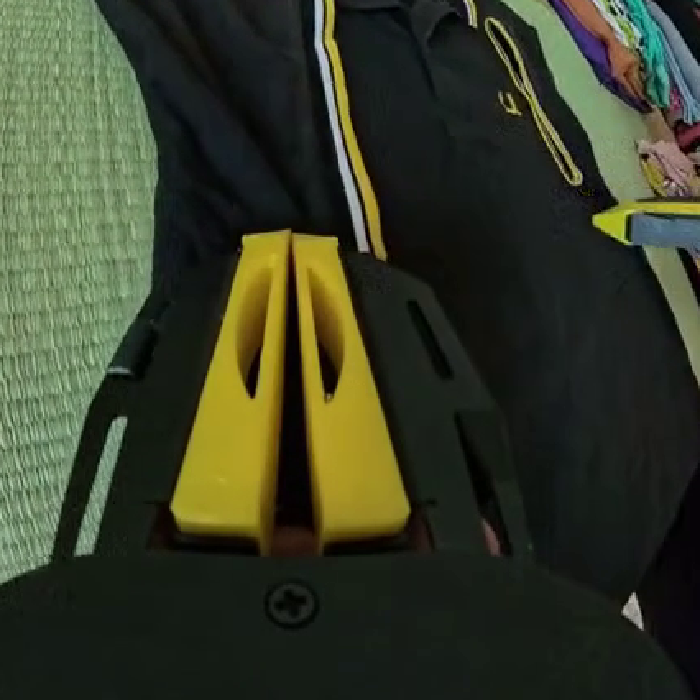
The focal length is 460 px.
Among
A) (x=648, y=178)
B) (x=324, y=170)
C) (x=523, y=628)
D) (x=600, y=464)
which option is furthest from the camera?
(x=648, y=178)

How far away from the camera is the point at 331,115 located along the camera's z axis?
0.274 m

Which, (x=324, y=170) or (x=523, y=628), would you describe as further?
(x=324, y=170)

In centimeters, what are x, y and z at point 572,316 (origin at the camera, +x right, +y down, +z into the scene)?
(21.2, -2.5, 41.4)

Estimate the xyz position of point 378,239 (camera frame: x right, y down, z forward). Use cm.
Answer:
(1.8, -6.4, 26.5)

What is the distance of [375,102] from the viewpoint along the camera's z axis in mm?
312

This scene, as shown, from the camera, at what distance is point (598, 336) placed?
0.438 metres

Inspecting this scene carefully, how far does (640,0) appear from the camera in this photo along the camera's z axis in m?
0.716

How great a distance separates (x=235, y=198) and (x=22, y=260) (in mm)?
106

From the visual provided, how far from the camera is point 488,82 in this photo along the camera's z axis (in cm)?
43.9

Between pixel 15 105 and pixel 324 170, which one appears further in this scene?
pixel 324 170

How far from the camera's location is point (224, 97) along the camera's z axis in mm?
210

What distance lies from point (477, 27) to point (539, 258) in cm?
31.0

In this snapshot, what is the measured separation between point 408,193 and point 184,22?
188 millimetres

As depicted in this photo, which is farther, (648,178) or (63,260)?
(648,178)

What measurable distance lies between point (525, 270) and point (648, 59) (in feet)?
2.635

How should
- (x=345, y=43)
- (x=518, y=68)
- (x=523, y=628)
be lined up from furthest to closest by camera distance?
(x=518, y=68)
(x=345, y=43)
(x=523, y=628)

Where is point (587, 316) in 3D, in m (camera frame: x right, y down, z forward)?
(0.239, -0.025, 0.433)

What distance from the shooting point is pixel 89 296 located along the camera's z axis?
17.8 centimetres

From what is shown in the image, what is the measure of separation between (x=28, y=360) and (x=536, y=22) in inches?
36.53

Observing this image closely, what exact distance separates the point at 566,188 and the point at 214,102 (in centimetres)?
43.7

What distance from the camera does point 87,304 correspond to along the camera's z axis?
17.7 centimetres

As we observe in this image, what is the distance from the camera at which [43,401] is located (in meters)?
0.160
